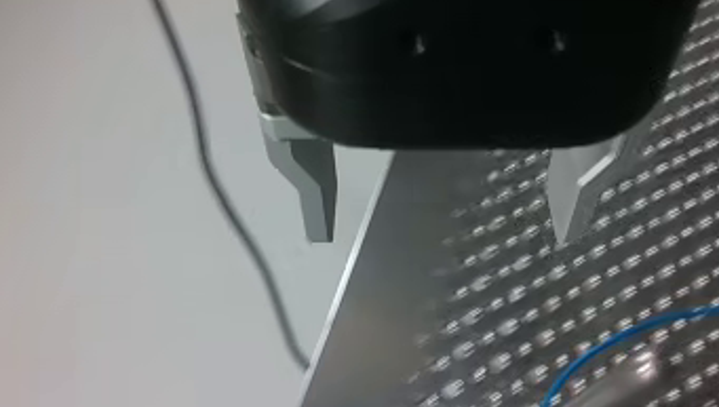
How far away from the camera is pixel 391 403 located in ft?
1.060

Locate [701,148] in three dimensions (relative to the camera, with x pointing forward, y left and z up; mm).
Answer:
(404, -221, 35)

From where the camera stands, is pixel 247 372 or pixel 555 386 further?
pixel 247 372

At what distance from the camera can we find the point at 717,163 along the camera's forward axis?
1.309ft

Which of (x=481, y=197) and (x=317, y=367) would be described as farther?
(x=481, y=197)

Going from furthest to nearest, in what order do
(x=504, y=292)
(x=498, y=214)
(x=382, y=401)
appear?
(x=498, y=214), (x=504, y=292), (x=382, y=401)

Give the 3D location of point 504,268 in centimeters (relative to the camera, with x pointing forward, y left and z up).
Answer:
(36.0, -8.3, -3.7)

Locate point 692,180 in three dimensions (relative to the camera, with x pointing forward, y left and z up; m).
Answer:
(0.393, -0.209, 0.015)

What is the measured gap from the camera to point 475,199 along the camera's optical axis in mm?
382

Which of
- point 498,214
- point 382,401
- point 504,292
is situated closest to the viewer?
point 382,401

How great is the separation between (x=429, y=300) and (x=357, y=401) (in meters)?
0.067

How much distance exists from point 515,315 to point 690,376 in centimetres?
9.7

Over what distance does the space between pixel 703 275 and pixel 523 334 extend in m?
0.115

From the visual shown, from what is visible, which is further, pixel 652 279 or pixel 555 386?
pixel 652 279

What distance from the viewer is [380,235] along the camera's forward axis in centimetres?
36.9

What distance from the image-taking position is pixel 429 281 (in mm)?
355

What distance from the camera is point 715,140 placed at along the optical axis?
1.338 feet

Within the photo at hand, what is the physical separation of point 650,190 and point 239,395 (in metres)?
0.280

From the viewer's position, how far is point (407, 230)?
371 mm

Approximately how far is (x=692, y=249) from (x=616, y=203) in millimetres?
50

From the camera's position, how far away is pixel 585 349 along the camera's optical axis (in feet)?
1.111

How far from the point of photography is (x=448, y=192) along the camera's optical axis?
1.259ft
